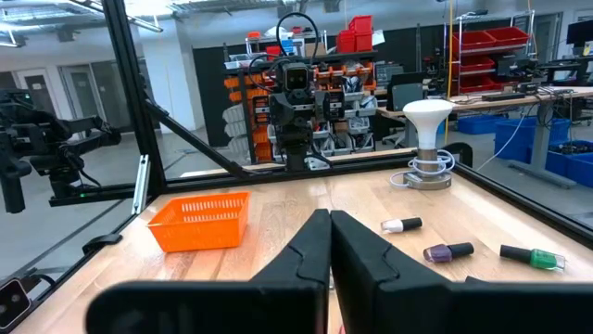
Relative to the cap located at (515, 253), is the gripper on the right or the left in this photo?
left

Tell me if the gripper is on the right or left side of the purple nail polish bottle as shown in the photo.
left

